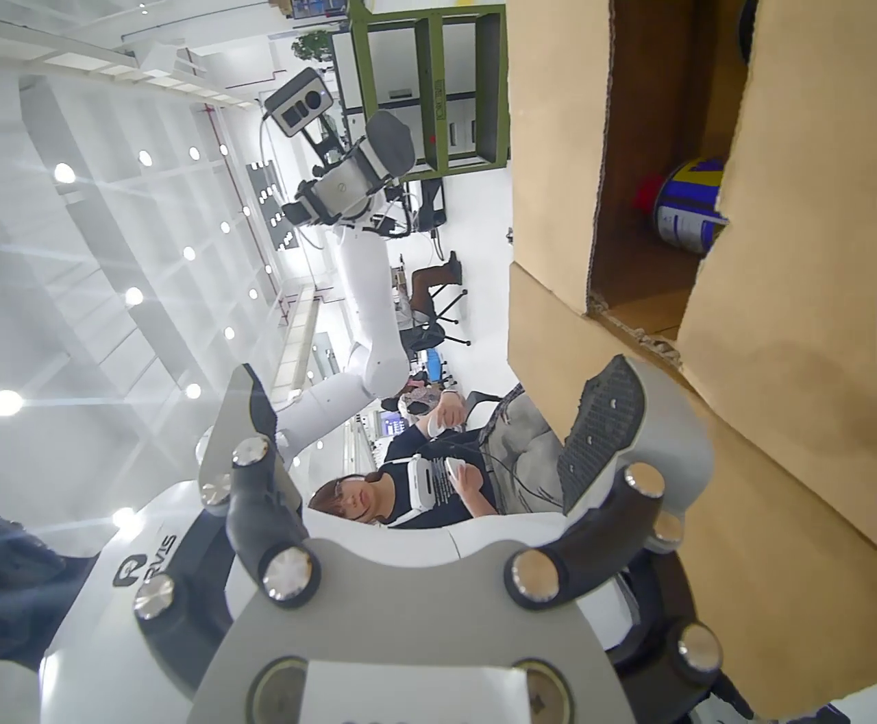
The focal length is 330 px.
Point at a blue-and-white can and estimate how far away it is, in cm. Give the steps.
Position in the image: (685, 208)
Endpoints: (686, 162), (690, 251)
Apparent size = √((690 − 686)² + (251 − 162)²) = 89 px
Real size ≈ 6.1 cm
Distance = focal length × real size ÷ apparent size = 330 × 6.1 ÷ 89 = 22.6 cm
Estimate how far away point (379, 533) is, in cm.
42.4
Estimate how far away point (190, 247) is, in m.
4.66
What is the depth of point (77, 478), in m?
3.03
